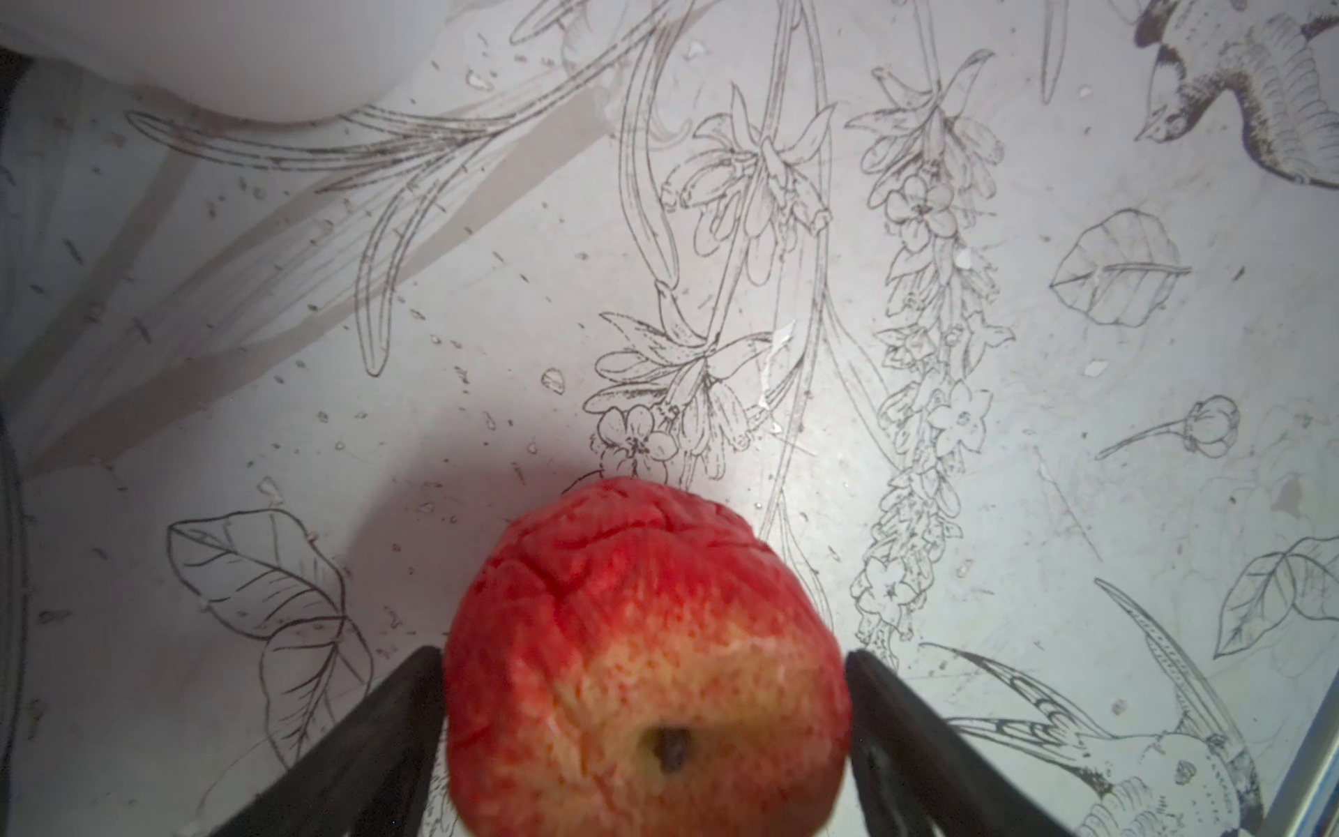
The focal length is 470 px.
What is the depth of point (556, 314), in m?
0.119
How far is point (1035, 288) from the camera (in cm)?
13.9
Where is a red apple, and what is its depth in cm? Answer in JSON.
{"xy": [648, 702], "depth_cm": 6.5}
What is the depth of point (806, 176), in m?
0.126
